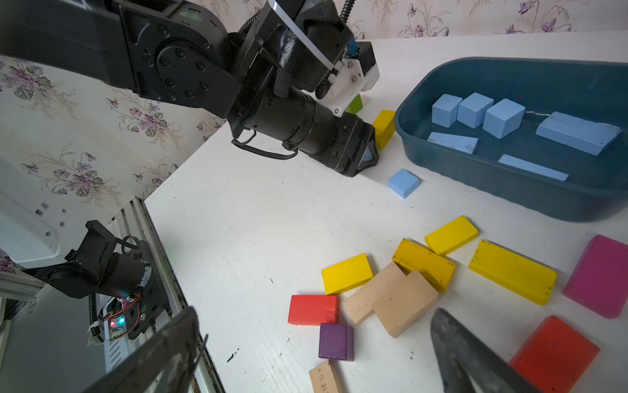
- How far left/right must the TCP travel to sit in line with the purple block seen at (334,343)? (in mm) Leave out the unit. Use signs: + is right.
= 18
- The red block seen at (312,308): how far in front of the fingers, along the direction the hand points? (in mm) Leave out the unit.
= 115
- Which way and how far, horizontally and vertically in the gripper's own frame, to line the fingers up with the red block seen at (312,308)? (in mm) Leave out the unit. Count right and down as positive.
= (-5, 141)
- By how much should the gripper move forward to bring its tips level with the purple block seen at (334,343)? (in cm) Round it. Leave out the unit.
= 8
